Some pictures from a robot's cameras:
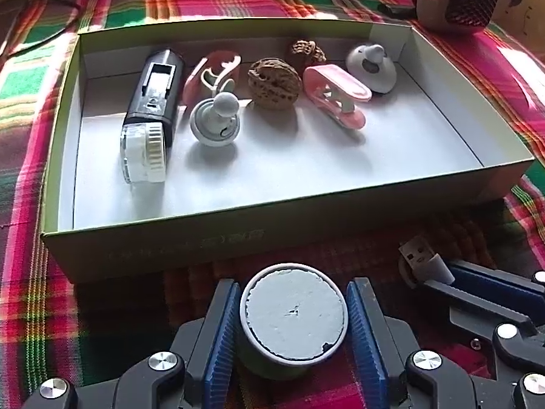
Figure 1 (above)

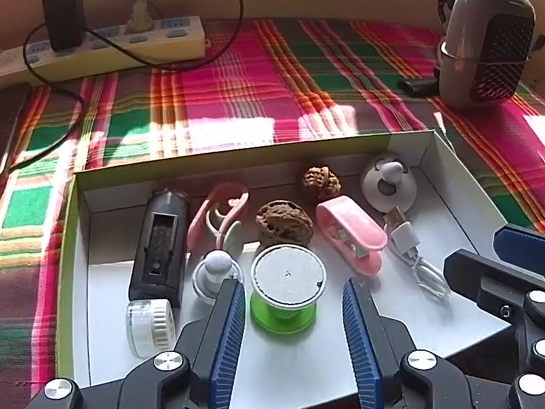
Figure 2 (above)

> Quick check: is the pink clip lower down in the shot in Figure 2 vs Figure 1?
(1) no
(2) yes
2
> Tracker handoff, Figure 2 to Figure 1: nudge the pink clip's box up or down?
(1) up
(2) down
1
